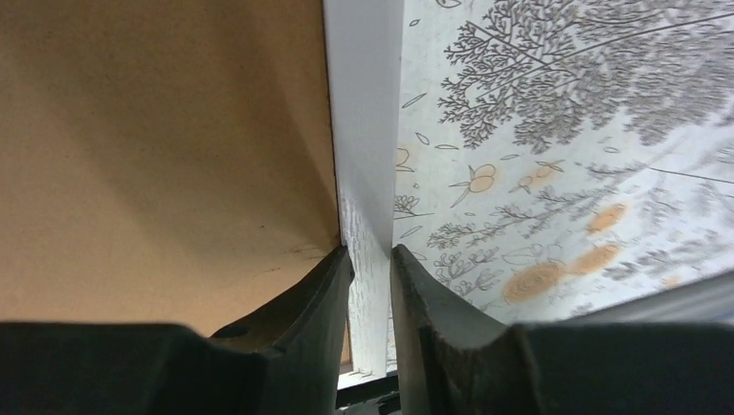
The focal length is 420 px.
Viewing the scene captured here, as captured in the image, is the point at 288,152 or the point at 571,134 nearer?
the point at 288,152

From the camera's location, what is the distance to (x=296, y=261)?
0.150 metres

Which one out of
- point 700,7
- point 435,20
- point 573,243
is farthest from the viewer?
point 573,243

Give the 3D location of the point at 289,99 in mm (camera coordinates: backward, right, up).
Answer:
(-110, -21, 29)

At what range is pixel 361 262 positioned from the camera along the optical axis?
15.8 centimetres

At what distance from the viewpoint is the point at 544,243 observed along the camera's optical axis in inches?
8.61

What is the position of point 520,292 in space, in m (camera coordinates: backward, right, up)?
(-0.249, 0.092, -0.051)

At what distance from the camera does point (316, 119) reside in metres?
0.117

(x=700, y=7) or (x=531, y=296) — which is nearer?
(x=700, y=7)

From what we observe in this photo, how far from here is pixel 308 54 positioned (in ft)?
0.342

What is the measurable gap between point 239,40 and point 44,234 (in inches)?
3.02

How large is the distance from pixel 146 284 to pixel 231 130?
62 millimetres

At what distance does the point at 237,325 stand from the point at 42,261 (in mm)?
79

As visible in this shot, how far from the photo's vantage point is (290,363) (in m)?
0.060

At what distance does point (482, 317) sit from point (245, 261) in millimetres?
88

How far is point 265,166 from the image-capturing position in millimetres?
122

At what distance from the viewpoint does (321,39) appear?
0.338 ft

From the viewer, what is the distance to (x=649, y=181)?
206 millimetres

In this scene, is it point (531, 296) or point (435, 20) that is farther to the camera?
point (531, 296)

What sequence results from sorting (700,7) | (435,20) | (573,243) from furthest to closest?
(573,243)
(700,7)
(435,20)

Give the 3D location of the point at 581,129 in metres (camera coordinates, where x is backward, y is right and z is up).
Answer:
(-0.167, 0.087, 0.032)

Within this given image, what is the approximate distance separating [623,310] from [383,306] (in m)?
0.225
